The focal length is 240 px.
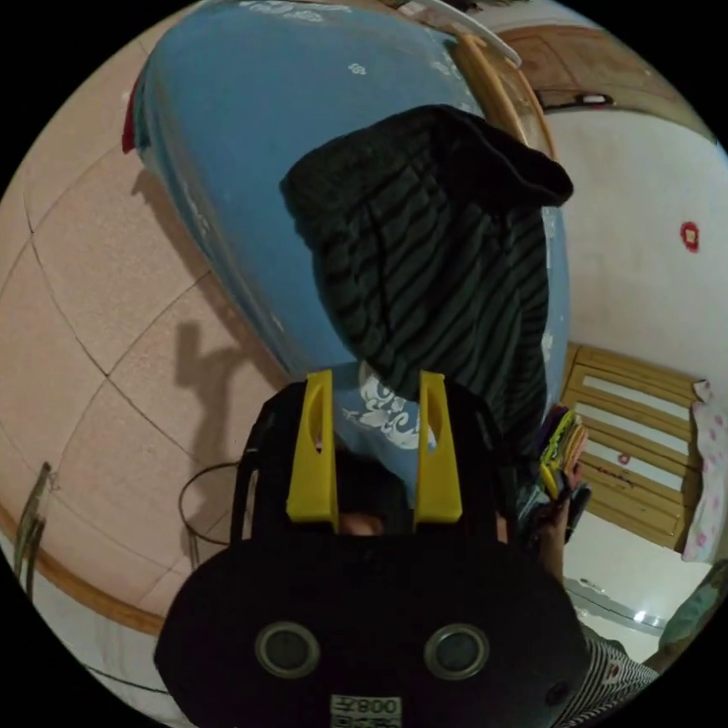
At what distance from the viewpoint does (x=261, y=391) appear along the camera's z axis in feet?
2.914

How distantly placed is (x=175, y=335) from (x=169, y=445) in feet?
1.422

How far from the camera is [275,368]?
89.9cm

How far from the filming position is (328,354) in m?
0.267

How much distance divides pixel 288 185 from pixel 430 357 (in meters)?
0.251

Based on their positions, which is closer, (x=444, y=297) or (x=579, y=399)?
(x=444, y=297)

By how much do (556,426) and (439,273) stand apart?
4.257 ft

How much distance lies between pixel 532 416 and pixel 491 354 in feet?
1.522

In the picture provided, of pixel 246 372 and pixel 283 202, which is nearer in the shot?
pixel 283 202

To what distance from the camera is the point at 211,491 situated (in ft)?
2.725

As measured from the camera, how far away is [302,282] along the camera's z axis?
0.749 feet

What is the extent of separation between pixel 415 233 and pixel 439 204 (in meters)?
0.089

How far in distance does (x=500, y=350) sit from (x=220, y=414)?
3.082 feet

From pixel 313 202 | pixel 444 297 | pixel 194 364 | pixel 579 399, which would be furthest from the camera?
pixel 579 399

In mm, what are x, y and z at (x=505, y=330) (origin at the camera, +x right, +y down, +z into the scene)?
(238, -60, 355)

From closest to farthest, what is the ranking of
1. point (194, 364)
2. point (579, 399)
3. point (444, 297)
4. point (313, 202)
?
point (313, 202)
point (444, 297)
point (194, 364)
point (579, 399)

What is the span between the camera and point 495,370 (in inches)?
14.01

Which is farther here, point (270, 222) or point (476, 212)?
point (476, 212)

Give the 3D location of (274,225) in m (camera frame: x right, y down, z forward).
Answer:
(-0.087, -0.136, 0.200)

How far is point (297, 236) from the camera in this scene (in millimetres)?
205

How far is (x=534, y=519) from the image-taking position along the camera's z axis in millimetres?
788

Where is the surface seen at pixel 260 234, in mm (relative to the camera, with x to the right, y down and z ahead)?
(-104, -131, 205)

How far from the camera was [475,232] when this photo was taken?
0.283 metres
